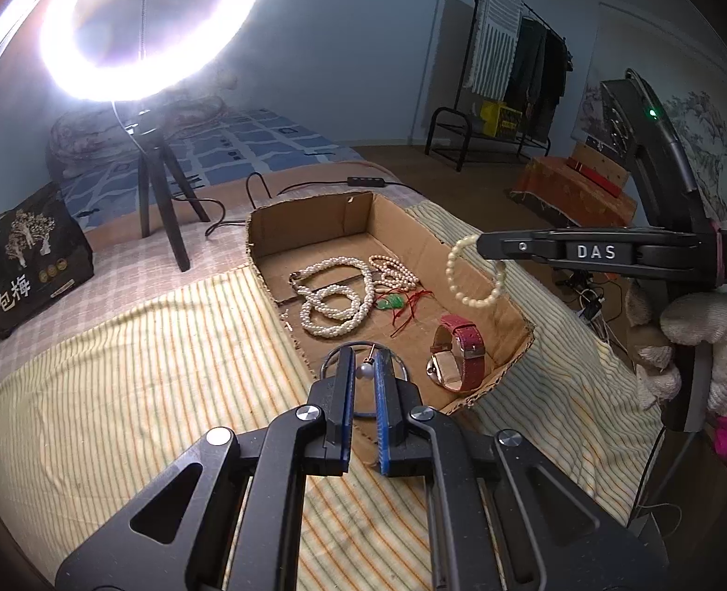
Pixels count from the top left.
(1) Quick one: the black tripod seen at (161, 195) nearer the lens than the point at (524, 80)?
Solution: Yes.
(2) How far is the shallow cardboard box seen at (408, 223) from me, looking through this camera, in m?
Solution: Roughly 0.316 meters.
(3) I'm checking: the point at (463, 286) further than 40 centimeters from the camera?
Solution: No.
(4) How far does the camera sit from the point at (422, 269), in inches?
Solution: Roughly 12.4 inches.
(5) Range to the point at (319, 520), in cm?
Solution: Roughly 14.9 centimeters.
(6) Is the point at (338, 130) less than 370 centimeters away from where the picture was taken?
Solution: Yes.
